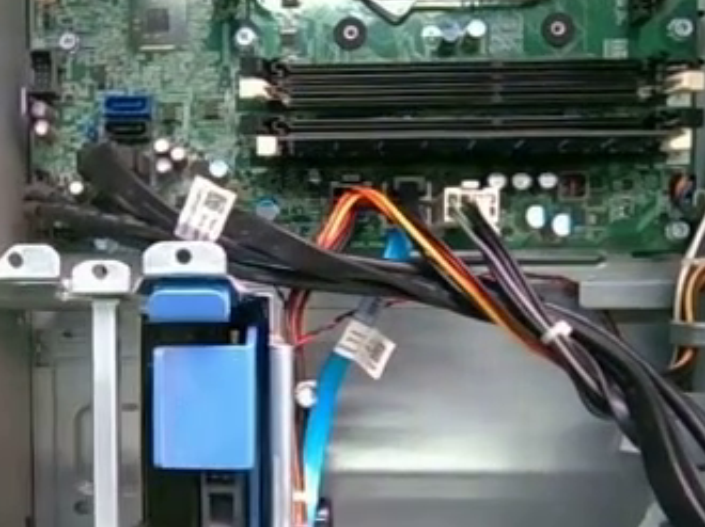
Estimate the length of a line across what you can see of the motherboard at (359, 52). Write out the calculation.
Real size ~ 24.1 cm
Opposite edges: (33, 52), (697, 52)
Size in pixels = 697 - 33 = 664 px
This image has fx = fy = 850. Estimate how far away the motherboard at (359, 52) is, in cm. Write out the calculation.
Depth = focal length * real size / size in pixels = 850 * 24.1 / 664 = 30.9 cm
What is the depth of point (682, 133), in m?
0.284
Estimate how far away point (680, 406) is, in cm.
23.9
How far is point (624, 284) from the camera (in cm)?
31.4
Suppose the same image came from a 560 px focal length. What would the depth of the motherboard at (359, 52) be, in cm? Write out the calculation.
Depth = focal length * real size / size in pixels = 560 * 24.1 / 664 = 20.3 cm
